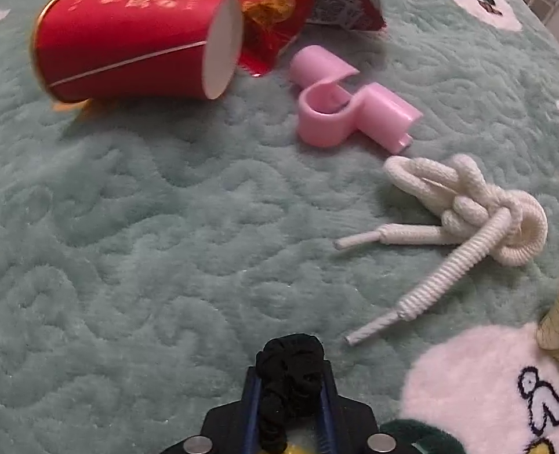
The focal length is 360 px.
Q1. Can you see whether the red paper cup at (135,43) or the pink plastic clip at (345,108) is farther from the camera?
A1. the pink plastic clip

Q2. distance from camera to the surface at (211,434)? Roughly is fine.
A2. 80 mm

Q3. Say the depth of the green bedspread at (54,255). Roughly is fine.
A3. 123 mm

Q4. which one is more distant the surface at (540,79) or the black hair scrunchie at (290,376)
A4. the surface at (540,79)

